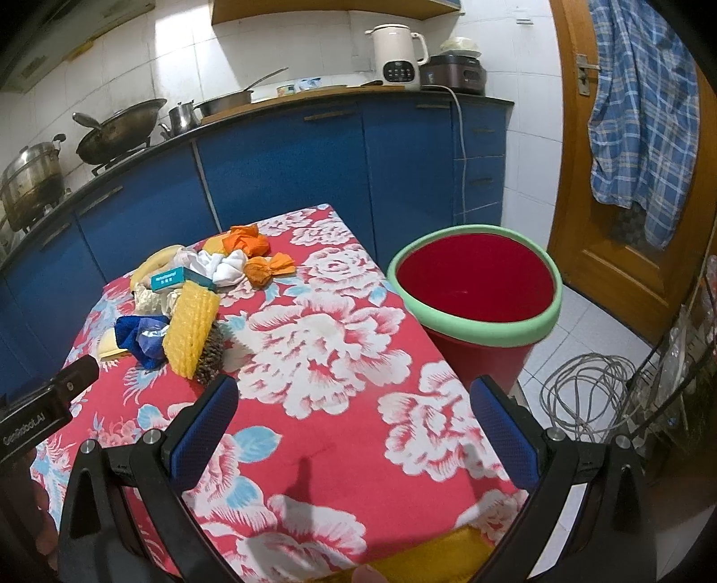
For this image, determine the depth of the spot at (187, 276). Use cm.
26.9 cm
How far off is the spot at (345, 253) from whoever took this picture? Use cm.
37.7 cm
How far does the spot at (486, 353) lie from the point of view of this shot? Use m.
0.268 m
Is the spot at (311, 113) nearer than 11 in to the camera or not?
no
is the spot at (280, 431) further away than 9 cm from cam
yes
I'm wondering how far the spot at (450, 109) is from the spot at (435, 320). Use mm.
904 mm
